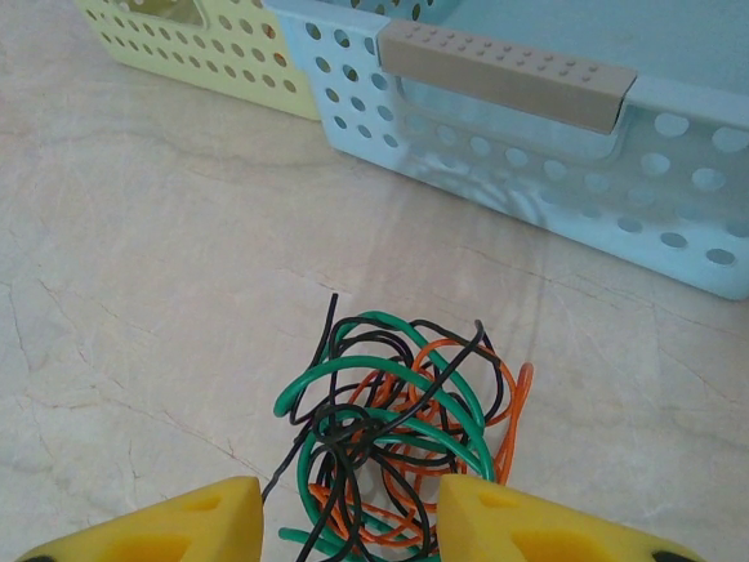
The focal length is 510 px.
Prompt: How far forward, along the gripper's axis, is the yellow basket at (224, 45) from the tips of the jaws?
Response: 23.0 centimeters.

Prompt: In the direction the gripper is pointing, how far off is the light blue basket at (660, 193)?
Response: 9.1 centimeters.

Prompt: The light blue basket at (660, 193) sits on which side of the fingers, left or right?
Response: Right.

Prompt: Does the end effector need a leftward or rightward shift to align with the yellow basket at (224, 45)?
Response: Left.

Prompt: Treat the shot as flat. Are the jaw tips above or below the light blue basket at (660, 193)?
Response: Below.

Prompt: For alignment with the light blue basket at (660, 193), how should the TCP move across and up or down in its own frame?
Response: Right by 9.9 centimeters / up by 3.6 centimeters.

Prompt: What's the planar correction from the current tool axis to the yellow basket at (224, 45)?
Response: Left by 6.3 centimeters / up by 8.1 centimeters.

